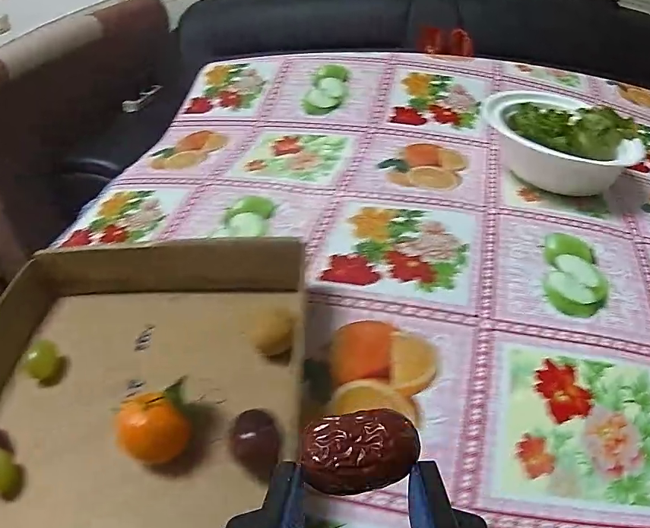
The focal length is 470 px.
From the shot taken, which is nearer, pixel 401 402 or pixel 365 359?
pixel 401 402

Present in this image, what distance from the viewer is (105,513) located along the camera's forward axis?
0.584 ft

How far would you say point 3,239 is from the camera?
3.915ft

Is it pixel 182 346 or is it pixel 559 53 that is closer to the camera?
pixel 182 346

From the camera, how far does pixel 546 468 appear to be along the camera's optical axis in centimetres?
18.7

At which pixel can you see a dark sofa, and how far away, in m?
[415, 28], 1.302 m

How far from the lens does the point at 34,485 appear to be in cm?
18.9

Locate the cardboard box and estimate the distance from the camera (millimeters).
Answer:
(165, 256), 291 millimeters

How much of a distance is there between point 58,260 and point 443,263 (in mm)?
268

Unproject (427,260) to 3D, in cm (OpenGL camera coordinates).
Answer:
(6.8, 0.3, -31.1)

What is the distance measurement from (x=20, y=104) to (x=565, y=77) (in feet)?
4.275

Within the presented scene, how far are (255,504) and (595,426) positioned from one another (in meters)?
0.173

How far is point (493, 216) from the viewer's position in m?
0.346

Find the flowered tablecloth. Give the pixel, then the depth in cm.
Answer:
(575, 434), 19.8 cm

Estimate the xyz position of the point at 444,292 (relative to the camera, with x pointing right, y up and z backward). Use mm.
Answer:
(74, -17, -287)

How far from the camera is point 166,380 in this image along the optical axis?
9.52 inches

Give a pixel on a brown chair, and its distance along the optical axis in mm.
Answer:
(36, 108), 1138 mm

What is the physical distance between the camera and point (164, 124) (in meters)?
1.370

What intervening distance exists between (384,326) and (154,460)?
0.148 metres

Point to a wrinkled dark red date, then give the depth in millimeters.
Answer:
[359, 453], 111 millimeters

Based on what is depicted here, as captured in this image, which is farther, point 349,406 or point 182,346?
point 182,346

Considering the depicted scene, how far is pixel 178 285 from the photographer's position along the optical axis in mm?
301
